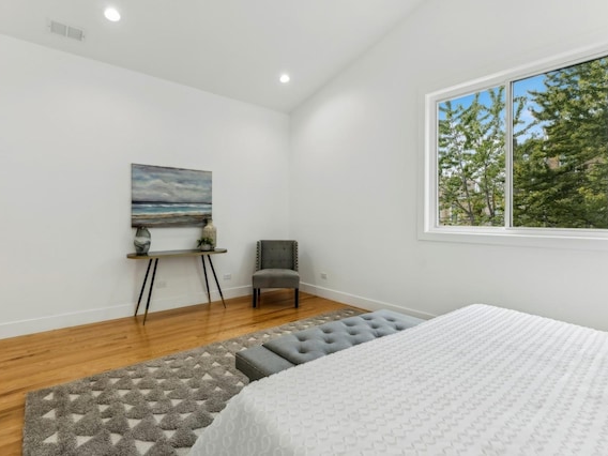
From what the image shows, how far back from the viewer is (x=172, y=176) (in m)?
4.21

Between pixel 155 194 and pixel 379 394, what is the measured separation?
3.75 meters

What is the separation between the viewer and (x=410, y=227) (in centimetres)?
377

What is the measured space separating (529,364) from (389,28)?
151 inches

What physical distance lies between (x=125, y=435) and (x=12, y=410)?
2.93ft

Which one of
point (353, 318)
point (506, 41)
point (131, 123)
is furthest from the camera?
point (131, 123)

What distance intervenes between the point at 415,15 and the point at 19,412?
489cm

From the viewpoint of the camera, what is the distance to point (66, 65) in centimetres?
349

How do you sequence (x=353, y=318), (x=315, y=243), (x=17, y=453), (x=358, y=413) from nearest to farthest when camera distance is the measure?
(x=358, y=413)
(x=17, y=453)
(x=353, y=318)
(x=315, y=243)

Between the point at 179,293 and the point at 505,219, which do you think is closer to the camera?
the point at 505,219

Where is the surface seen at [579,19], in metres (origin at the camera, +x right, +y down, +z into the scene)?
(2.17, -1.64, 2.64)

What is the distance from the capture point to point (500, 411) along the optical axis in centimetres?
105

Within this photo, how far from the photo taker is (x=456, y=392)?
1155 millimetres

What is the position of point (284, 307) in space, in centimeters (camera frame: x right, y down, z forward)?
(-26, 105, 434)

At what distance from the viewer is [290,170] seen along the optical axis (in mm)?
5470

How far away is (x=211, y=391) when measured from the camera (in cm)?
223

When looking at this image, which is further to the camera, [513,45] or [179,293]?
[179,293]

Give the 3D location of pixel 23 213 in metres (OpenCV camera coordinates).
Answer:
(-2.82, -0.14, 3.27)

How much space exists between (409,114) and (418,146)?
1.32ft

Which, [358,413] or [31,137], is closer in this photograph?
[358,413]

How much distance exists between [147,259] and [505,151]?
400 cm

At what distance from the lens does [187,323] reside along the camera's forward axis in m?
3.67

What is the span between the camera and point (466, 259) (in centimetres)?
333
